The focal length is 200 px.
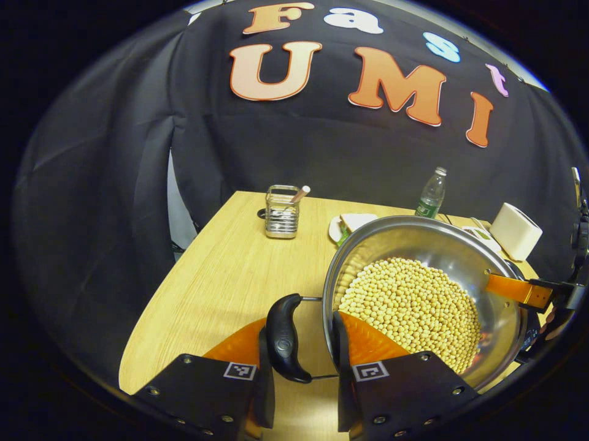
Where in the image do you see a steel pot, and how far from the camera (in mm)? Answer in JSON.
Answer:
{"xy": [450, 245], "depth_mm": 232}

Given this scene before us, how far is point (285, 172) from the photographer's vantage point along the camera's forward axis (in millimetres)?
694

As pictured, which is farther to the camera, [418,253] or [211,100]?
[211,100]

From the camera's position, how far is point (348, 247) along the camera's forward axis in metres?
0.196

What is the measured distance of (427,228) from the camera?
0.242 m

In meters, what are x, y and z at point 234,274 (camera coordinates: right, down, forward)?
(-0.107, 0.109, 0.323)

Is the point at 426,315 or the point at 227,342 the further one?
the point at 426,315

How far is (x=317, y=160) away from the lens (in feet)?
2.127

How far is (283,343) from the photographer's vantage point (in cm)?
9.3

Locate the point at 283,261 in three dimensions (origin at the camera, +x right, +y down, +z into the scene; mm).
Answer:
(-21, 91, 368)

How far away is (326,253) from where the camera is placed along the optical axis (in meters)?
0.402

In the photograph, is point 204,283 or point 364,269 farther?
point 204,283

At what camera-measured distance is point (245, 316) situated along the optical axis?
250 millimetres

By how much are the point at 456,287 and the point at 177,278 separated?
46.6 centimetres

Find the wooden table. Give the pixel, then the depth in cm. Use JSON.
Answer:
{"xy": [229, 269], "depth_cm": 33.1}

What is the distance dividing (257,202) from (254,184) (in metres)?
0.200

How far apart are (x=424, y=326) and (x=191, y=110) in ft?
2.983

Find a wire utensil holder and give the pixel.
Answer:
(281, 211)

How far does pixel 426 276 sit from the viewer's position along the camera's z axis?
226 millimetres

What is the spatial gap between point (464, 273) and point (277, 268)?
0.335 m
